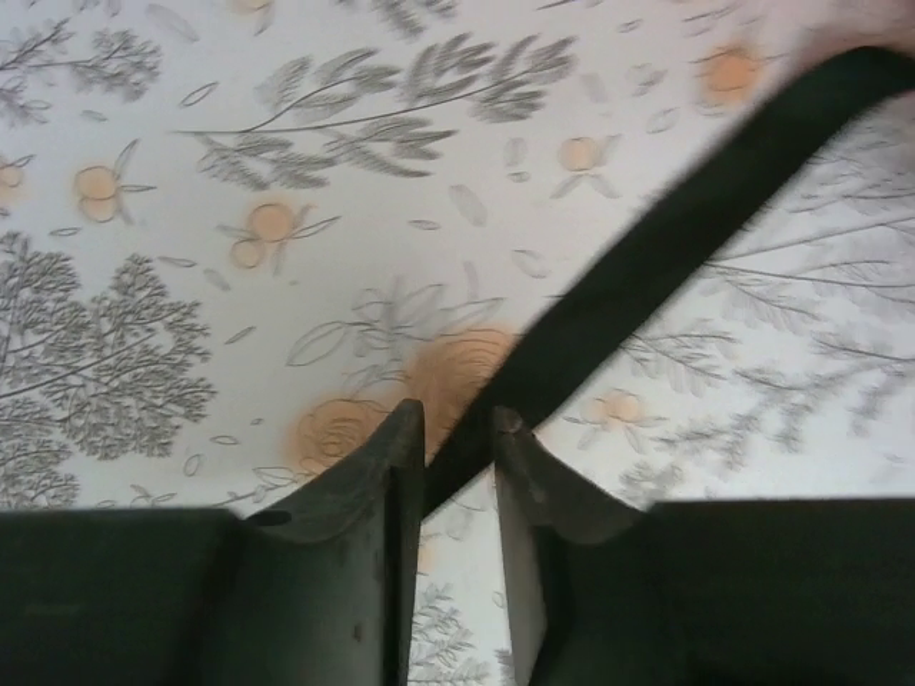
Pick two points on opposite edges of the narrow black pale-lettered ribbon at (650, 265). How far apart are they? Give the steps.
Real span ≈ 2.3 cm
Edge pixels: (624, 235), (673, 291)
Apparent span = √((673 − 624)² + (291 − 235)²) = 74 px
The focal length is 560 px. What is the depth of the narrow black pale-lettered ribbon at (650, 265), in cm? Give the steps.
Depth = focal length × real span / apparent span = 560 × 2.3 / 74 = 17.4 cm
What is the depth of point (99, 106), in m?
0.15
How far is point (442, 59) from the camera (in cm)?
15.4
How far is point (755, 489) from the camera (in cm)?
18.1
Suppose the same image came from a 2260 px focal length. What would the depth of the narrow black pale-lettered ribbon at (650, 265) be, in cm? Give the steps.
Depth = focal length × real span / apparent span = 2260 × 2.3 / 74 = 70.2 cm
